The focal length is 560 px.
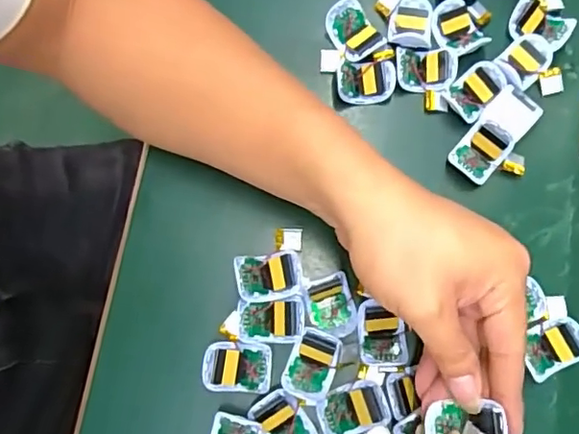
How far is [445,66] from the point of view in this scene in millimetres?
387

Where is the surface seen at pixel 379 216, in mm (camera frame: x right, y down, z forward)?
(45, 0, 276)

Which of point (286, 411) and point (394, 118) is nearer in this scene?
point (286, 411)

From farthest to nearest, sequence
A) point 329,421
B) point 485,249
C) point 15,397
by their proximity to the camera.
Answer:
point 15,397
point 329,421
point 485,249

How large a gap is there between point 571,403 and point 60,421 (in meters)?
0.430

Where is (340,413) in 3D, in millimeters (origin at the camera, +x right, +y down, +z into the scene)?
(32, 123, 350)

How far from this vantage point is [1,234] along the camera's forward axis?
19.77 inches

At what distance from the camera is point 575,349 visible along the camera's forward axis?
0.346 meters

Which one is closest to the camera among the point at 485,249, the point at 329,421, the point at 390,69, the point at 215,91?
the point at 485,249

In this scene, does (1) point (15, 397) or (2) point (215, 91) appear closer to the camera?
(2) point (215, 91)

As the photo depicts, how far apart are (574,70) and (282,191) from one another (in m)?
0.236

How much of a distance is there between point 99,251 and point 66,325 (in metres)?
0.070

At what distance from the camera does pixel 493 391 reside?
0.286 metres

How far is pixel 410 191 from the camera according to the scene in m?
0.285

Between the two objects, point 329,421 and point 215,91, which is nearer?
point 215,91

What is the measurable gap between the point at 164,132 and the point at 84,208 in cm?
20.7

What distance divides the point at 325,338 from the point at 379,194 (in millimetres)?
114

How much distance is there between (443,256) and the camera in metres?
0.268

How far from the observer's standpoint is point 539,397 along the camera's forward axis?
14.04 inches

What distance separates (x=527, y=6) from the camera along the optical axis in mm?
393

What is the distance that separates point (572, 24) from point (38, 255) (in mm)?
466

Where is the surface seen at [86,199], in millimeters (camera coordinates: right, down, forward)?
(-184, -16, 524)

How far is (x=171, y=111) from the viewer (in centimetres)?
33.5
